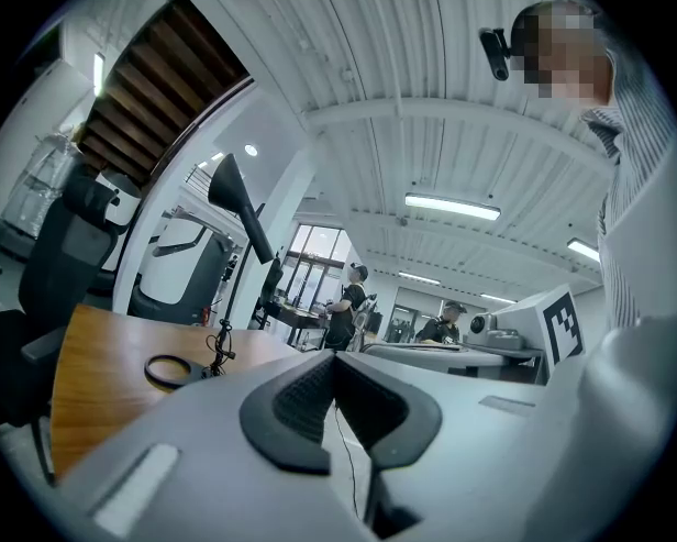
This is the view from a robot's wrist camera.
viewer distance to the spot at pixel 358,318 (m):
1.842
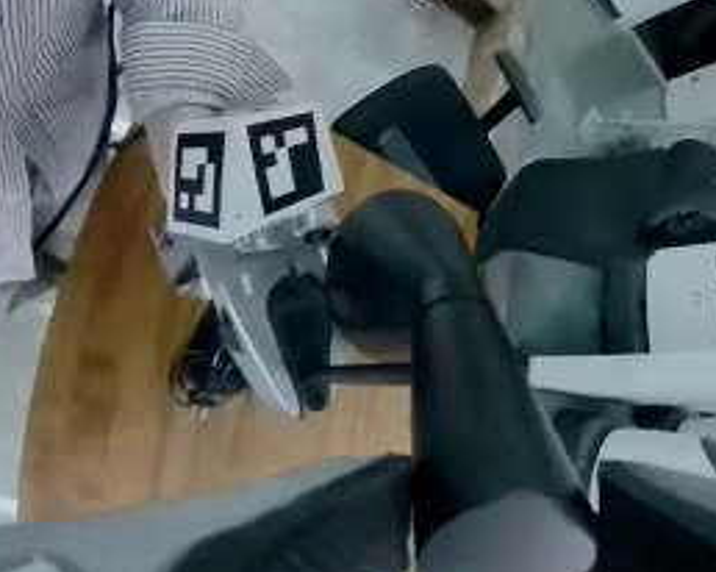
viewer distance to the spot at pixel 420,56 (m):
1.857
